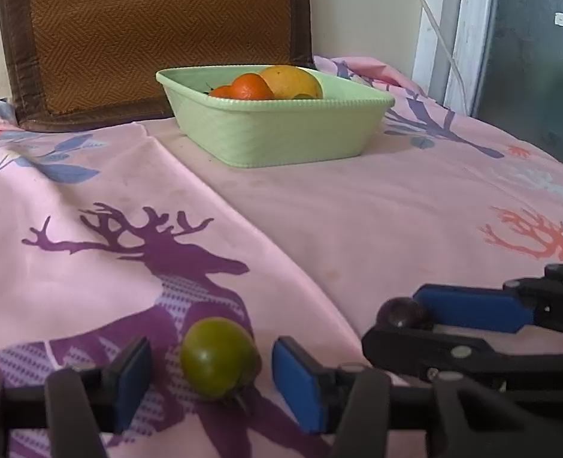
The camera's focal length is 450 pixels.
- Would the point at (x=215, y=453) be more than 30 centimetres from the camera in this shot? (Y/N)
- N
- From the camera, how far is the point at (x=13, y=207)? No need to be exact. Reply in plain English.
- The camera is separated from the point at (x=13, y=207) by 24 centimetres.
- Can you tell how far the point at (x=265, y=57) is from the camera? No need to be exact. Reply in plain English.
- The point at (x=265, y=57) has a depth from the camera of 56 centimetres.
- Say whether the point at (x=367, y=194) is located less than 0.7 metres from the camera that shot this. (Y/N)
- Y
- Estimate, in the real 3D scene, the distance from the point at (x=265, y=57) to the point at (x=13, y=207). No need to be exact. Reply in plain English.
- A straight line from the point at (x=265, y=57) to the point at (x=13, y=207) would be 41 centimetres long.
